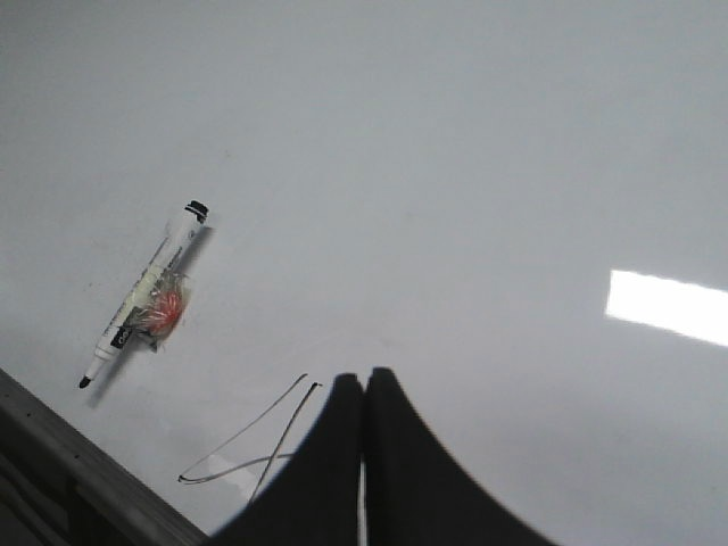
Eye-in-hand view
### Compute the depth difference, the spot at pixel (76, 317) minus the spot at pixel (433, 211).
8.9 centimeters

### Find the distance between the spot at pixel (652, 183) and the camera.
28.7 centimeters

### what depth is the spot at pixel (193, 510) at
30.5 centimeters

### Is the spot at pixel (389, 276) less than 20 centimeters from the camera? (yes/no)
no

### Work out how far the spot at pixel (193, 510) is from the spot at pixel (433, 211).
21.5 centimeters

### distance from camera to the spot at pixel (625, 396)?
25.0 centimeters

